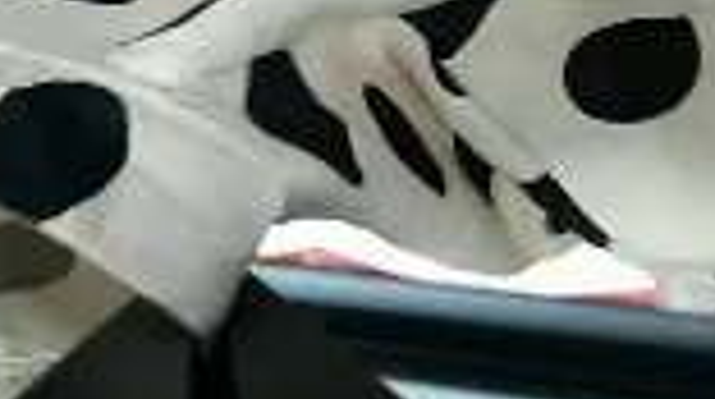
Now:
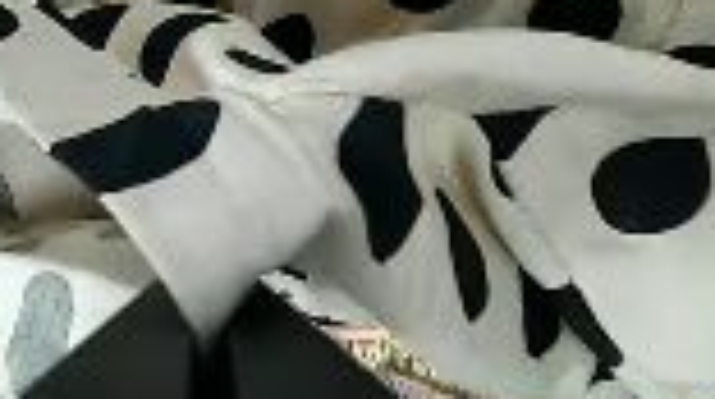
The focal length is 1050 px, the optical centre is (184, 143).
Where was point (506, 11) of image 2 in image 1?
out of view
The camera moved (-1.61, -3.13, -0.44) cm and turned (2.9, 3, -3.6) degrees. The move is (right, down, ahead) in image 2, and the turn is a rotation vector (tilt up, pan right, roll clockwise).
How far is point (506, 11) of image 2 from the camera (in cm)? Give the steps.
In image 1: out of view, so can't triangulate
Depth ~ 33.2 cm
